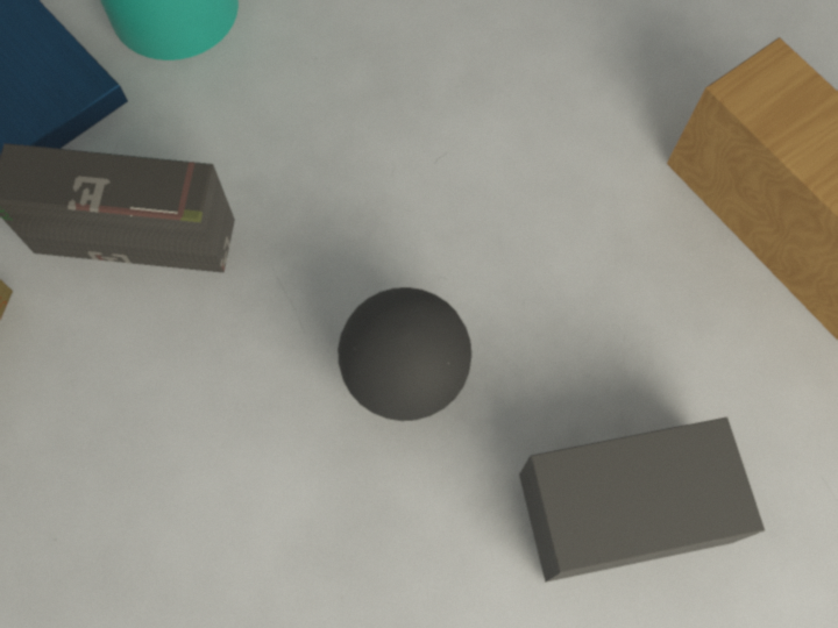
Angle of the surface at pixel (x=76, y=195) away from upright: 90 deg
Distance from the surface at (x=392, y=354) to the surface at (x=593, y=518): 0.075 m
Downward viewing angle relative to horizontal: 69 deg
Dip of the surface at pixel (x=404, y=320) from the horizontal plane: 9 deg
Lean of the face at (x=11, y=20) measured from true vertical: 90 deg
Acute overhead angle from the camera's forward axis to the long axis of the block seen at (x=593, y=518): 77 deg
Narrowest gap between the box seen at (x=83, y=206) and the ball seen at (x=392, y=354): 0.053 m
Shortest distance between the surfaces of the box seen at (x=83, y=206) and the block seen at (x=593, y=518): 0.125 m
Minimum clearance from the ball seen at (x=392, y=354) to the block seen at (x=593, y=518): 0.030 m
